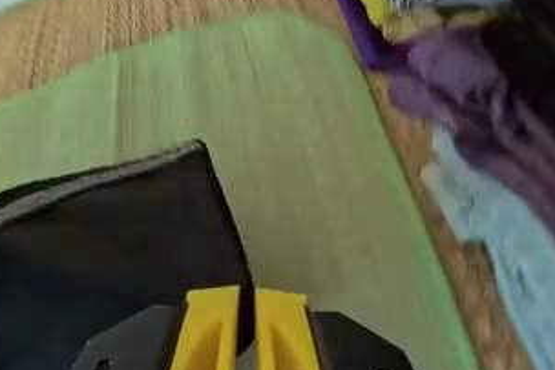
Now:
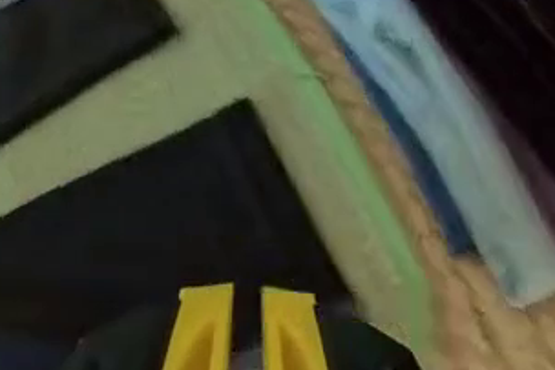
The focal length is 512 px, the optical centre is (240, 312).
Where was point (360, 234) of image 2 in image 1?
out of view
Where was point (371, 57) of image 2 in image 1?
out of view
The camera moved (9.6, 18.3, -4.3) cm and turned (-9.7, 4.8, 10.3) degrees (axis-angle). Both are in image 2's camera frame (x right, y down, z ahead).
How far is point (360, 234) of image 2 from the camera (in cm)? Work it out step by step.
In image 1: out of view, so can't triangulate
Depth ≈ 27.1 cm
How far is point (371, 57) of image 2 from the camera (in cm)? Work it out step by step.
In image 1: out of view, so can't triangulate
Depth ≈ 25.9 cm
